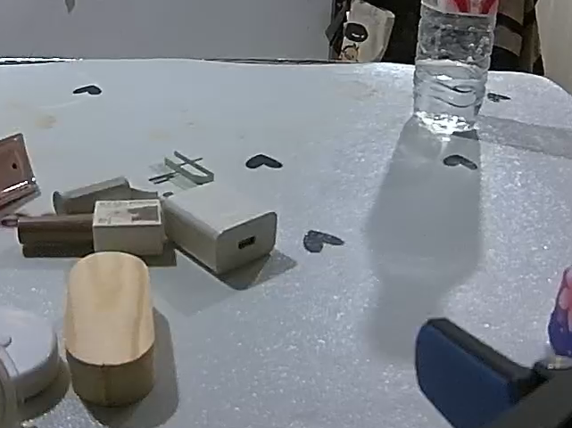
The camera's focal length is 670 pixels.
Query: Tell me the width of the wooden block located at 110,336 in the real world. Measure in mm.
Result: 39
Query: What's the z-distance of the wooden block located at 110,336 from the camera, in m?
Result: 0.274
